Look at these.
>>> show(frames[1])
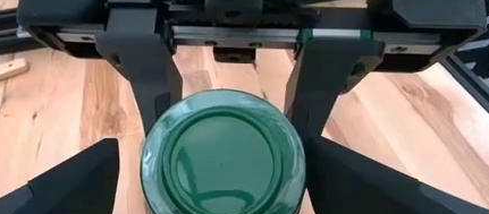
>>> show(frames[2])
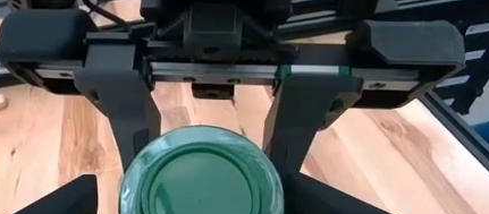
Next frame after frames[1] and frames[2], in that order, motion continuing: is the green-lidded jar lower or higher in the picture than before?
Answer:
Lower.
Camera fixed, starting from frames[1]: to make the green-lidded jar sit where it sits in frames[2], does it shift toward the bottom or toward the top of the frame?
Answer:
Toward the bottom.
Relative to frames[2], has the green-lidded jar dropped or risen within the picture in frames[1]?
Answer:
Risen.
